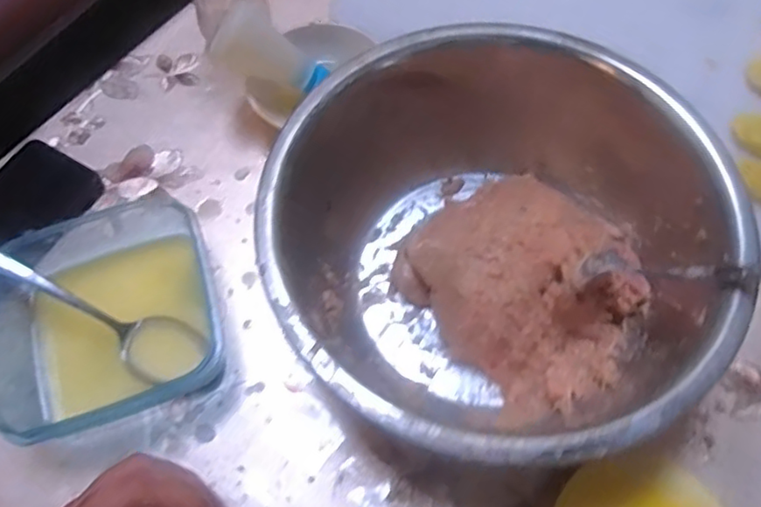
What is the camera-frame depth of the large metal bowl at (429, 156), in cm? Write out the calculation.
Opposite edges: (252, 237), (760, 237)
Actual size across the view ≈ 30.4 cm
Size in the image = 760 − 252 = 508 px
Focal length ≈ 600 px
Depth = focal length × actual size ÷ size in the image = 600 × 30.4 ÷ 508 = 35.9 cm
